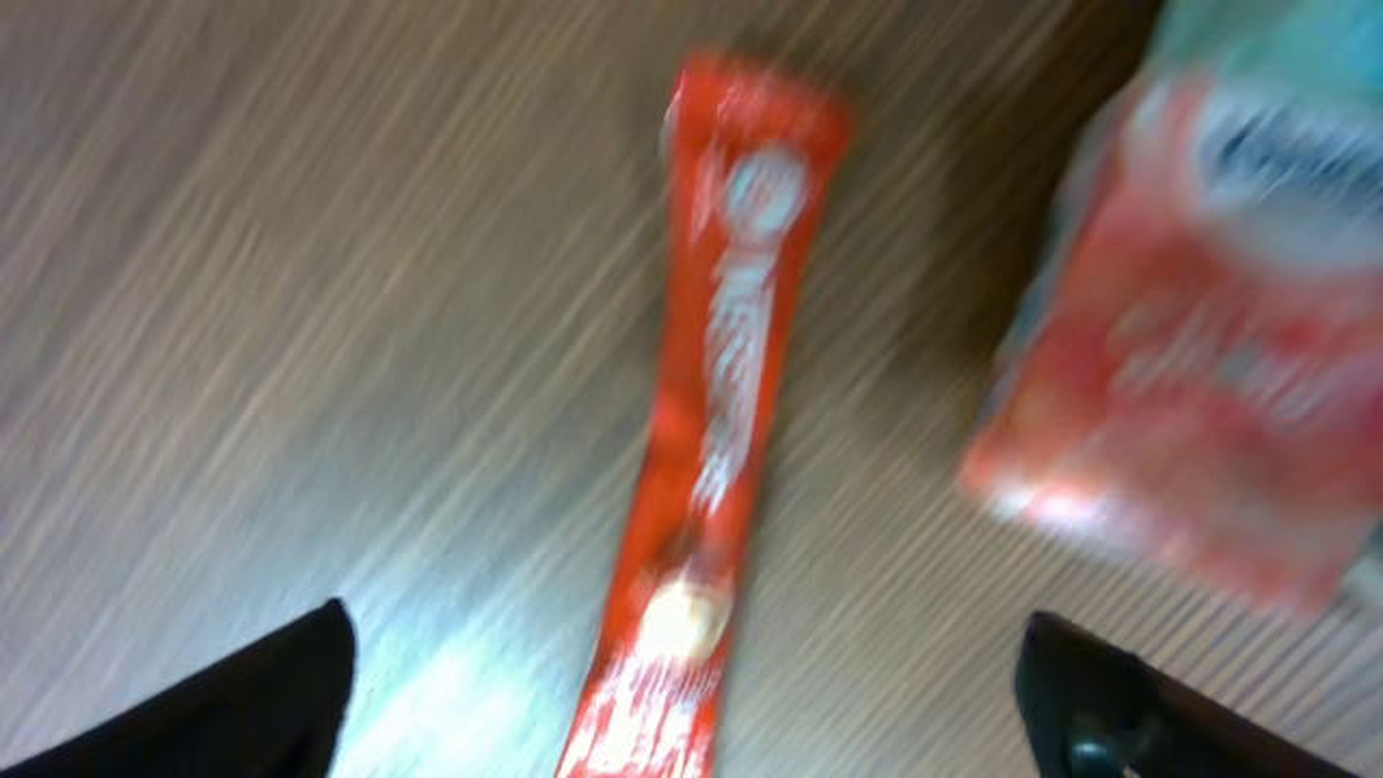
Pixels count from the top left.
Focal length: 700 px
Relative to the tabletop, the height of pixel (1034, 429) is 27mm.
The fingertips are 54mm off the tabletop.
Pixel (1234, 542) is 29mm above the tabletop.
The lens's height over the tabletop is 143mm.
